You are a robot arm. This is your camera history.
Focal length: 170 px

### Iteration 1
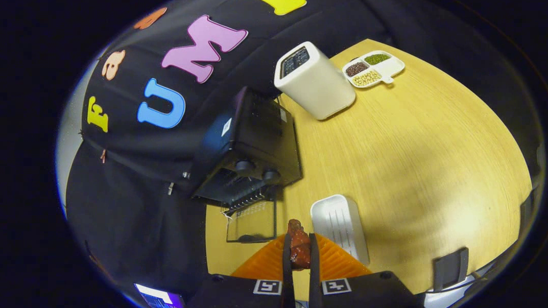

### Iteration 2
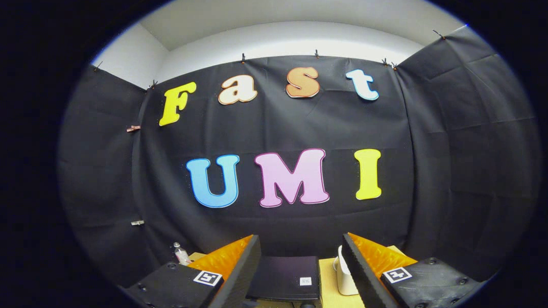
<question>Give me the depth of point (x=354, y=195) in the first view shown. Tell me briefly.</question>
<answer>25.7 centimeters from the camera.</answer>
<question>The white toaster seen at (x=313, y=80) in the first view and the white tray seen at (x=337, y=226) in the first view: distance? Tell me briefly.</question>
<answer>About 30.0 centimeters apart.</answer>
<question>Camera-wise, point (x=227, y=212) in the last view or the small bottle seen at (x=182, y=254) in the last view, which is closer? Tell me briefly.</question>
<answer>The small bottle seen at (x=182, y=254) in the last view.</answer>
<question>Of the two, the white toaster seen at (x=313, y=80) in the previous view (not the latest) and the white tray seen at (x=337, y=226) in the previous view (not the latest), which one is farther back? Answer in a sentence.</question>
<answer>The white toaster is further away.</answer>
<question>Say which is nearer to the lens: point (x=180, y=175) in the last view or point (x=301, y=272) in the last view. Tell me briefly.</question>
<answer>Looks like point (x=301, y=272) in the last view.</answer>
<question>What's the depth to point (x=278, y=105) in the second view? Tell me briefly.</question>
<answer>Around 87.4 centimeters.</answer>
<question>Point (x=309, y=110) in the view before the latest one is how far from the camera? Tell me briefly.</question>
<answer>About 36.4 centimeters.</answer>
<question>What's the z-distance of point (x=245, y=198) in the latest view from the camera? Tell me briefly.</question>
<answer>About 81.5 centimeters.</answer>
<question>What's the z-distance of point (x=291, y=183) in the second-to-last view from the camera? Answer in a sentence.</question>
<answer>It's 39.2 centimeters away.</answer>
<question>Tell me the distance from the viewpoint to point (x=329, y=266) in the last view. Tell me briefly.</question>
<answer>Depth: 52.6 centimeters.</answer>
